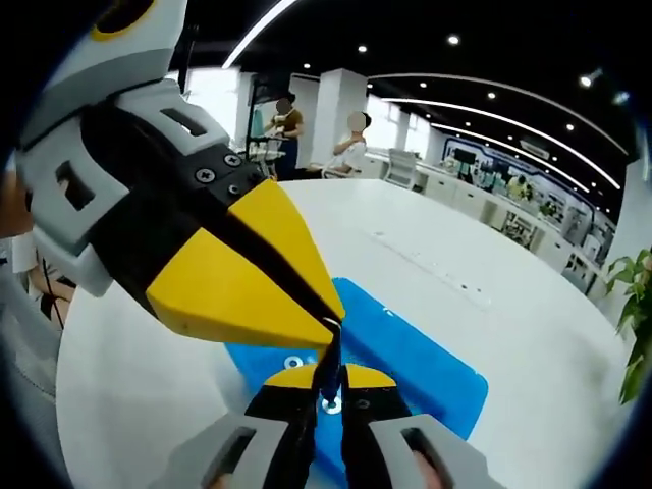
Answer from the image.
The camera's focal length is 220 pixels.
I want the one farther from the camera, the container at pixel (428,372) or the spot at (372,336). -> The spot at (372,336) sits farther back.
